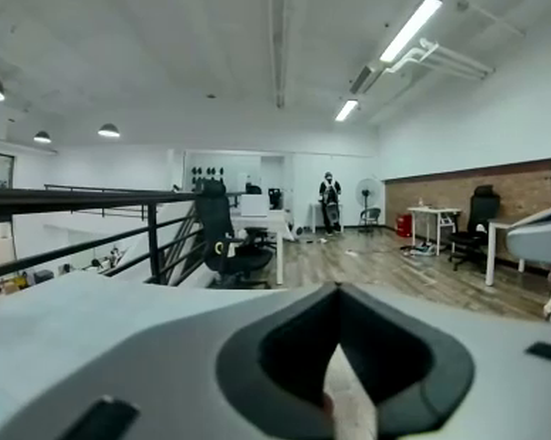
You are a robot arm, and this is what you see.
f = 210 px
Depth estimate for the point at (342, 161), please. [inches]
206.6 in.
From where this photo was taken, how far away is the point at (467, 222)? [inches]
90.1 in.
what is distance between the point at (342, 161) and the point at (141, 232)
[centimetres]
494.0 cm.
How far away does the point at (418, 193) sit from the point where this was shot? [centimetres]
371.3 cm.
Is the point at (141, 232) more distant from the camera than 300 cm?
Nope.
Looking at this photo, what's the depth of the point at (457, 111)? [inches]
89.4 in.
